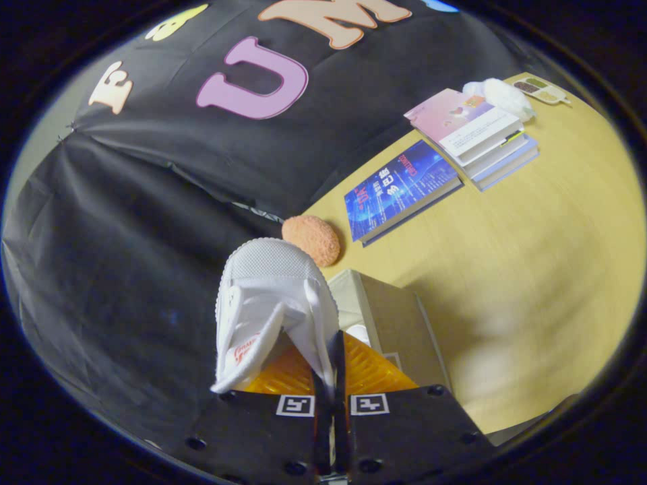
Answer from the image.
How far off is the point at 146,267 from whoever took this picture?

Roughly 50.1 centimeters from the viewpoint.

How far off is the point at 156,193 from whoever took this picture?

Roughly 59.9 centimeters from the viewpoint.

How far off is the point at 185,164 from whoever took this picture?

Roughly 64.4 centimeters from the viewpoint.

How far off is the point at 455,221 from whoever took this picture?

Roughly 33.6 centimeters from the viewpoint.

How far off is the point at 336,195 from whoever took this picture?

Roughly 66.4 centimeters from the viewpoint.

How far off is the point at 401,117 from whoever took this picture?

Roughly 58.1 centimeters from the viewpoint.

